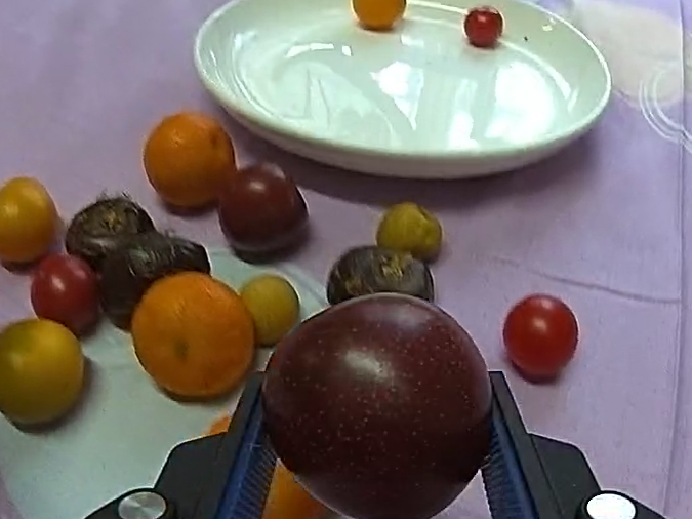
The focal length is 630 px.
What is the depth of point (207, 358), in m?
0.21
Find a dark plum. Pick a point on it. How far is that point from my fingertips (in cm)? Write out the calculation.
Where the fingertips would meet: at (384, 404), depth: about 12.9 cm
Dark plum: at (378, 411), depth: about 9.5 cm
Forward = object depth - fingertip depth = 9.5 - 12.9 = -3.4 cm
Right of the fingertips: about -0.1 cm
Down from the fingertips: about -0.9 cm
Total distance = sqrt(forward^2 + right^2 + down^2) = sqrt((-3.4)^2 + (-0.1)^2 + (-0.9)^2) = 3.5 cm
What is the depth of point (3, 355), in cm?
19.0
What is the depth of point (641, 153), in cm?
35.3
